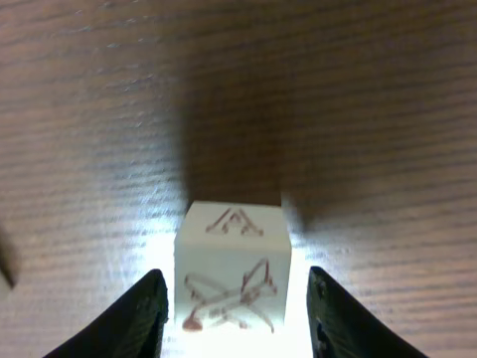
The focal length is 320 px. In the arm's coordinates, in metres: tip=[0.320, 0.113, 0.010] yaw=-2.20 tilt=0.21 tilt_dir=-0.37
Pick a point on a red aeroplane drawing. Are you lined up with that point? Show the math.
Red aeroplane drawing: at (234, 283)
Going straight down, the gripper lands at: (229, 296)
Error right in the image ~ 0.002 m
Error up in the image ~ 0.010 m
Image right, in the arm's axes = (cos(yaw), sin(yaw)) = (cos(-2.20), sin(-2.20)) = (-0.589, -0.808)
Image up, in the arm's axes = (-sin(yaw), cos(yaw)) = (0.808, -0.589)
Move = error right * image right + error up * image up = 0.002 * (-0.589, -0.808) + 0.010 * (0.808, -0.589) = (0.007, -0.008) m
Target = tip + move = (0.320, 0.113) + (0.007, -0.008) = (0.327, 0.105) m
Length of the move = sqrt(0.007**2 + (-0.008)**2) = 0.011 m
Lined up (within 0.02 m)? 0.011 < 0.02, so yes
